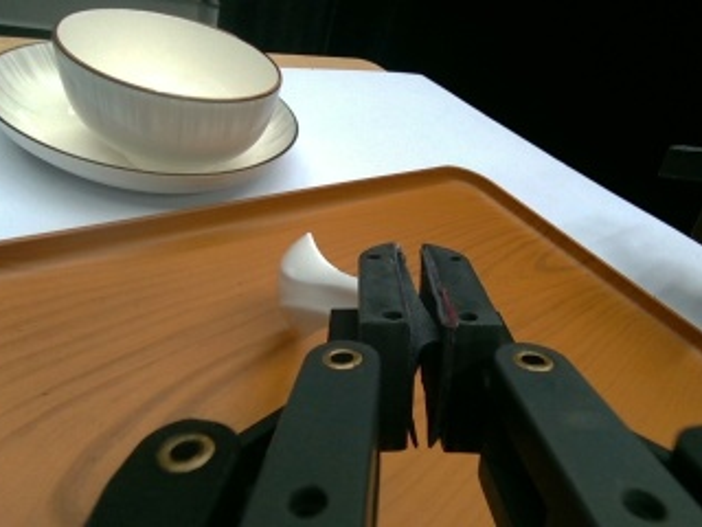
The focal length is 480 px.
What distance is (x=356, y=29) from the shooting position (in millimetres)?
1276

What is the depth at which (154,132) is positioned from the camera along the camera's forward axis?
9.31 inches

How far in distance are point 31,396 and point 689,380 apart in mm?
342

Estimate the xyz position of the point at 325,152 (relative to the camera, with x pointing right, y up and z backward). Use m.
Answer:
(-0.020, 0.089, -0.383)

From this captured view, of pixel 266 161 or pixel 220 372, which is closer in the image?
pixel 220 372

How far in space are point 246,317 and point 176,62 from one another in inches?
7.11

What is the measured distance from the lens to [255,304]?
0.23 metres

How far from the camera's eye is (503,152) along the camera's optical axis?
507 mm

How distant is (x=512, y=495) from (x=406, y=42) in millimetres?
1215

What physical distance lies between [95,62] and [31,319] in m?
0.15

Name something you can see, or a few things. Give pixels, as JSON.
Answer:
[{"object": "spoon", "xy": [308, 279]}]

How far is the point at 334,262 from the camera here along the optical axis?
274mm

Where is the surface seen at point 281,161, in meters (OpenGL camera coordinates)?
(-0.050, 0.075, -0.350)

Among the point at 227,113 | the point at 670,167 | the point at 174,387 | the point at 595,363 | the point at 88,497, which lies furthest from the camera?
the point at 670,167

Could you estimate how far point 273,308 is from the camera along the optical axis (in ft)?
0.77

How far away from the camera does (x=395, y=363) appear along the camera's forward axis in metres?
0.08

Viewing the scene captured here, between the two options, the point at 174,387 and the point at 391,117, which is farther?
the point at 391,117

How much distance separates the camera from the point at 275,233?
0.917 feet
